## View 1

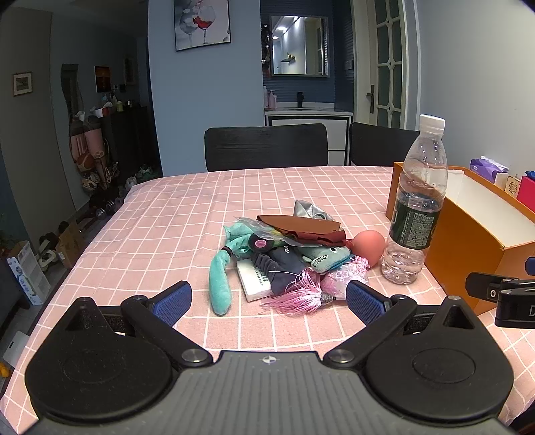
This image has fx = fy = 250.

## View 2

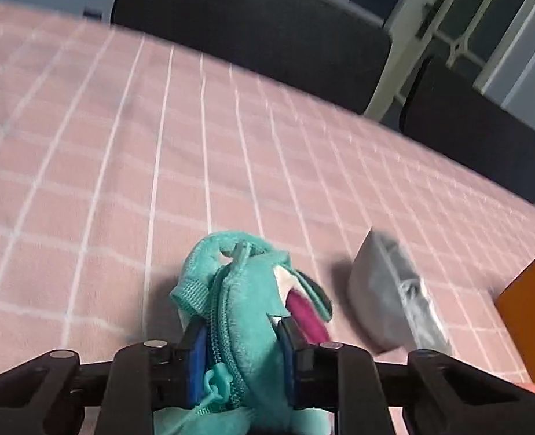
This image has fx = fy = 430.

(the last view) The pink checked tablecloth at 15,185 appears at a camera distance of 23.0cm.
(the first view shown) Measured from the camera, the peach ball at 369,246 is 33.8cm away.
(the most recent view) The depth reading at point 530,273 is 35.6cm.
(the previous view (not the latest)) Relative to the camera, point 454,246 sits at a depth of 27.5cm.
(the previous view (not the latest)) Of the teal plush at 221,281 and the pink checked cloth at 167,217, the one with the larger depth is the pink checked cloth.
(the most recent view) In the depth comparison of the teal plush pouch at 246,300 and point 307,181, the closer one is the teal plush pouch at 246,300.
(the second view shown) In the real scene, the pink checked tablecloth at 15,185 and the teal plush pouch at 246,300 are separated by 17.6cm, point to point.
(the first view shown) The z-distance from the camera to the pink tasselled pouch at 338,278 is 29.8cm.
